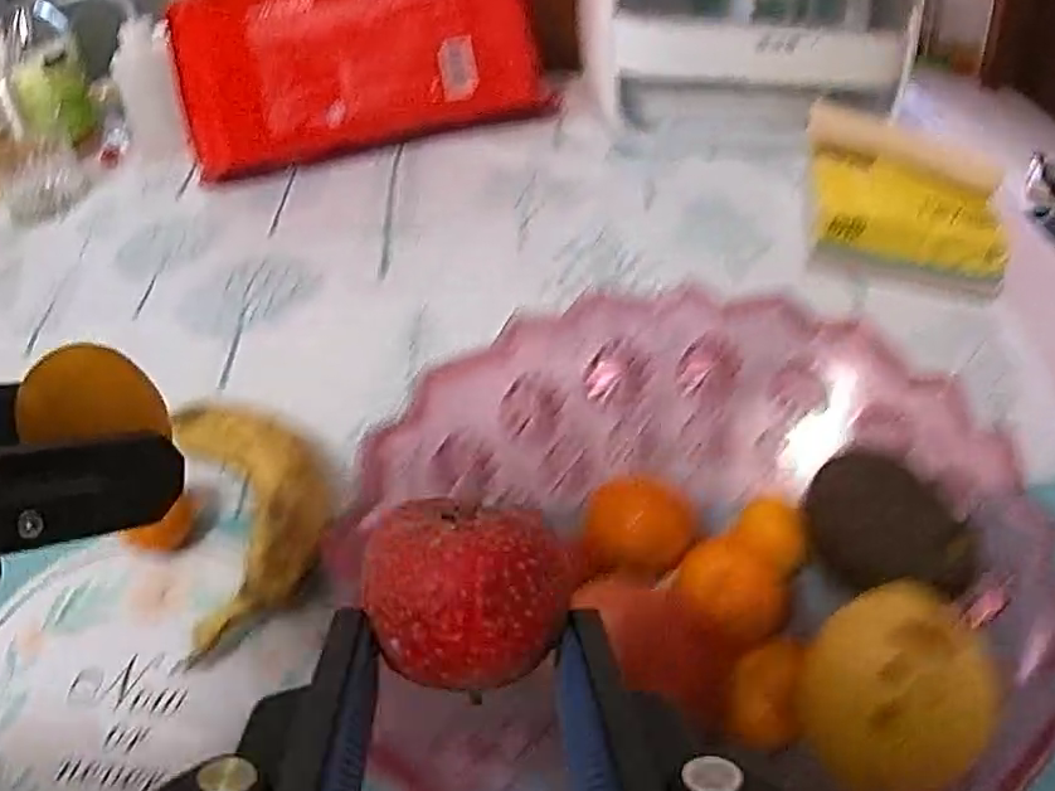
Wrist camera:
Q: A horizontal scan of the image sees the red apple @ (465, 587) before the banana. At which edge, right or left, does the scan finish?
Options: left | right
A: left
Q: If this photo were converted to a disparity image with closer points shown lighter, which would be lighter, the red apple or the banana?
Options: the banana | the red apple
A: the red apple
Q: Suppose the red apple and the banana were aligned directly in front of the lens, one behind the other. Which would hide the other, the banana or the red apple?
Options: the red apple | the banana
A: the red apple
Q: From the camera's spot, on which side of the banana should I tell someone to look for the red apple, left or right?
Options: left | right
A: right
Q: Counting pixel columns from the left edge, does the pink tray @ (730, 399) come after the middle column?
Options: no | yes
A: yes
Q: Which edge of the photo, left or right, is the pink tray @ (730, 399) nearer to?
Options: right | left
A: right
